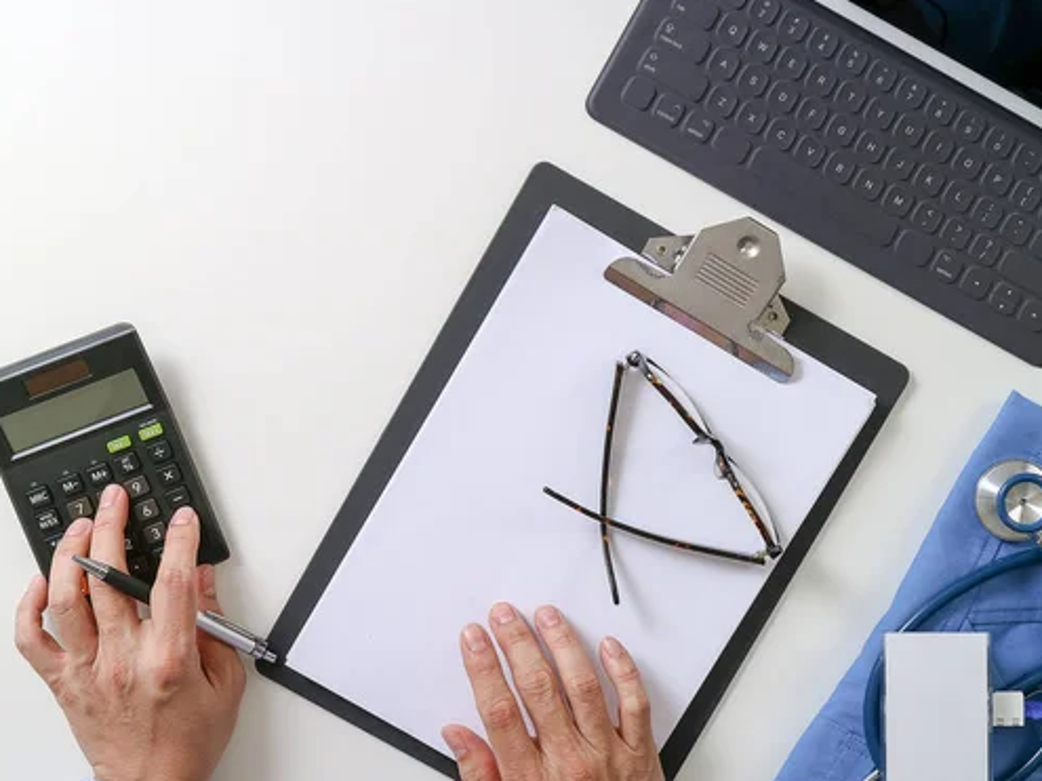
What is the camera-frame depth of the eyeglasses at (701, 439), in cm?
67.9
